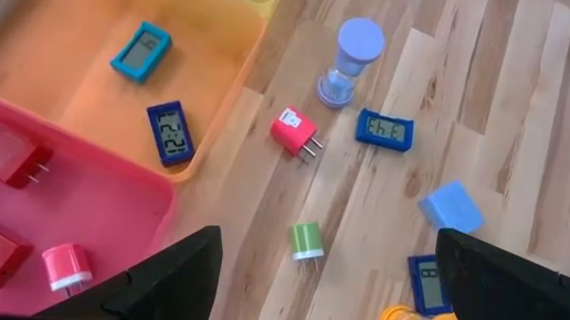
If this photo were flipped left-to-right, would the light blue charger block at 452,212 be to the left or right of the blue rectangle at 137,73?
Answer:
Left.
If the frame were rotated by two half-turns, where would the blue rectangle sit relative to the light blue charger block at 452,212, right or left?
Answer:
Left.
